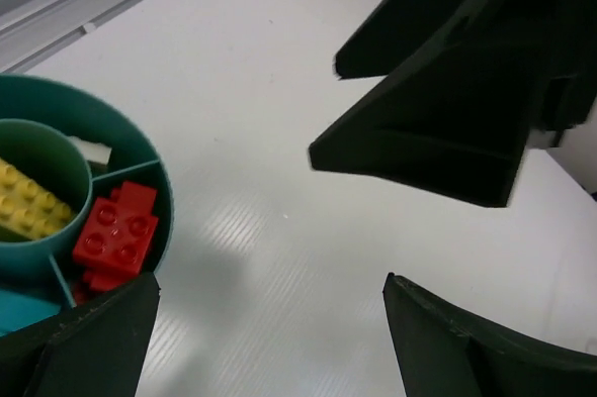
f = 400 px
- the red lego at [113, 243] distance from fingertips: 9.3 centimeters
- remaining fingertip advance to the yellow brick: 4.8 centimeters
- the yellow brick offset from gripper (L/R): left by 12.3 centimeters
